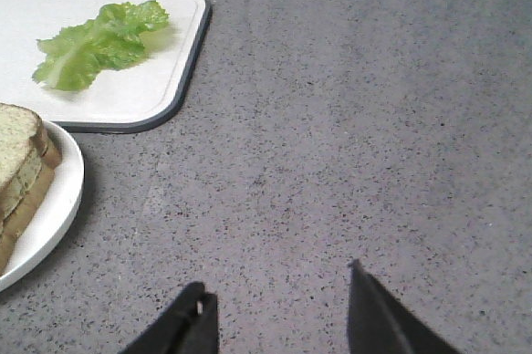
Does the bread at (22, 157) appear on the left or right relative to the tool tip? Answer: left
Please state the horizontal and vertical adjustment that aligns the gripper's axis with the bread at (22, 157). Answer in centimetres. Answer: 17.9 centimetres left / 2.0 centimetres down
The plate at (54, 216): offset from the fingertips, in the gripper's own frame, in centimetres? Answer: 15.9 centimetres left / 6.1 centimetres down / 19.5 centimetres forward
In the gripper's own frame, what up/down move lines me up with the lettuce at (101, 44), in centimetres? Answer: 4.7 centimetres up
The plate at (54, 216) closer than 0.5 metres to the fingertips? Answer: yes
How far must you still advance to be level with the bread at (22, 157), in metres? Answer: 0.205 metres
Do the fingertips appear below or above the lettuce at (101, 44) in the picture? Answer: below
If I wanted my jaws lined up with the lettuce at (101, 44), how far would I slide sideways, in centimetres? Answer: 17.3 centimetres left
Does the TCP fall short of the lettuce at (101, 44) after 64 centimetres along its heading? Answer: no
